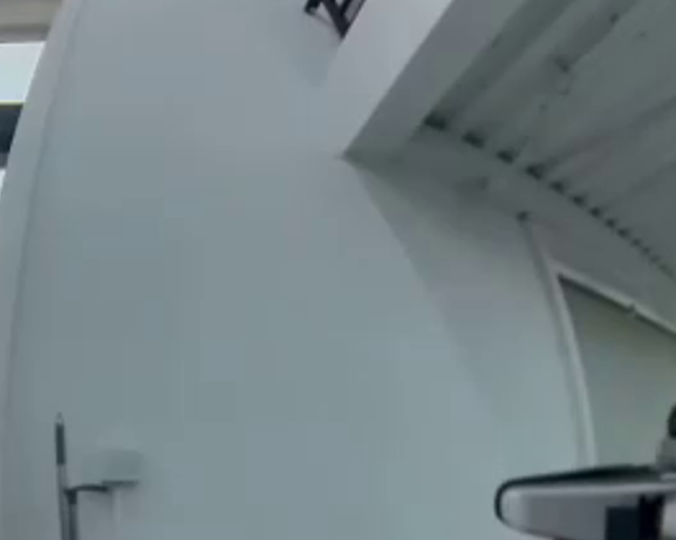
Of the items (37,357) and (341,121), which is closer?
(37,357)

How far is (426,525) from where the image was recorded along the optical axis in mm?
1021

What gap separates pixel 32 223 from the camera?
0.850 metres

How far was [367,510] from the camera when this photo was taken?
94.0 cm

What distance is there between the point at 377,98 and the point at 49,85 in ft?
3.597

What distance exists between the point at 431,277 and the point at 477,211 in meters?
0.598

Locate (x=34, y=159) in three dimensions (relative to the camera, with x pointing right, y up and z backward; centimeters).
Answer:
(-82.5, 39.7, -94.7)

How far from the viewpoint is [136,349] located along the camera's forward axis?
32.56 inches

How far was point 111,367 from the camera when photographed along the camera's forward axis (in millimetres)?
772

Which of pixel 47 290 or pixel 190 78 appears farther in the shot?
pixel 190 78

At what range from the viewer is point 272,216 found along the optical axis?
1.255 metres

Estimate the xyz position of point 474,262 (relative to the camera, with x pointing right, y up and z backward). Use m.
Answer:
(0.554, 0.046, -1.716)

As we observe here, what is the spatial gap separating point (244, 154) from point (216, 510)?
43.88 inches

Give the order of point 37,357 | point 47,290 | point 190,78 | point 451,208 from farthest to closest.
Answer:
point 451,208 > point 190,78 > point 47,290 > point 37,357

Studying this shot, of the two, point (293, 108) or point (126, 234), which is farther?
point (293, 108)

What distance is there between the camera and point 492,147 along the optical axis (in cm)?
210.5

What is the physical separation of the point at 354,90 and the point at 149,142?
777mm

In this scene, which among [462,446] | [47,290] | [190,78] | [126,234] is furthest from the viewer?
[190,78]

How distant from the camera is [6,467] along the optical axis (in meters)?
0.525

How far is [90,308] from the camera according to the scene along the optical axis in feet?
2.682

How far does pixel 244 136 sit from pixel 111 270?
0.712 metres

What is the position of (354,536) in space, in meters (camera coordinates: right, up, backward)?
(0.092, -0.670, -0.885)

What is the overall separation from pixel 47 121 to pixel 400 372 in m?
1.357
